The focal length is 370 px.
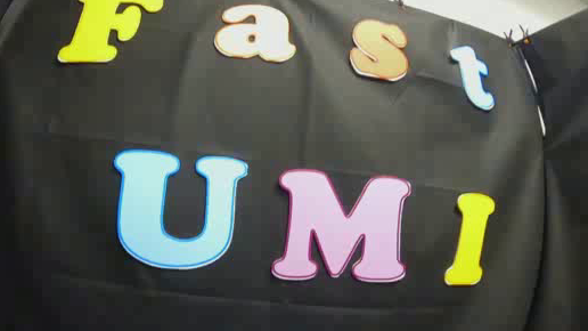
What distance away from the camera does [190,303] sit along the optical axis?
81.1cm

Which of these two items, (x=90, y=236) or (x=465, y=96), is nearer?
(x=90, y=236)

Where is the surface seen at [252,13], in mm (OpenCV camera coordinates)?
(-116, -559, 1072)

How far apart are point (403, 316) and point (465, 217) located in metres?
0.382

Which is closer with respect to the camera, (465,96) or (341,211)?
(341,211)

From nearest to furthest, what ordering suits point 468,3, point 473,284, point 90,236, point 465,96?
1. point 90,236
2. point 473,284
3. point 465,96
4. point 468,3

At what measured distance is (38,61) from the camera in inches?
34.83

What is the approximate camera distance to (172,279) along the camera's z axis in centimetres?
81.8

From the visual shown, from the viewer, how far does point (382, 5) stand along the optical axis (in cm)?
120.0

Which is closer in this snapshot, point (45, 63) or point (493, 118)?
point (45, 63)

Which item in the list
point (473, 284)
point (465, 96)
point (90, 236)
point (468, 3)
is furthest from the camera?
point (468, 3)

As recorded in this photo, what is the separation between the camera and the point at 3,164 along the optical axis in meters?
0.787

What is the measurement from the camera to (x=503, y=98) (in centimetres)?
119.4

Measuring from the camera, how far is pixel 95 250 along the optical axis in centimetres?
79.5

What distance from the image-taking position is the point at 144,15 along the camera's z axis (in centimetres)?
99.6

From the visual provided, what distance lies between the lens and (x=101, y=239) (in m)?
0.807

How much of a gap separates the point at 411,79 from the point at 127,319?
115.0 centimetres

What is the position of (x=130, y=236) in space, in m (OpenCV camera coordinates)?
(-0.400, 0.199, 0.825)

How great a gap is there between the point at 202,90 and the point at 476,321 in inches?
44.69

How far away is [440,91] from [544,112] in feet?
1.791

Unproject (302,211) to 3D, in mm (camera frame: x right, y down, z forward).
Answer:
(23, 134, 931)

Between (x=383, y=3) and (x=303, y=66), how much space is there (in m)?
0.493

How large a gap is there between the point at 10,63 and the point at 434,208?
4.590 ft
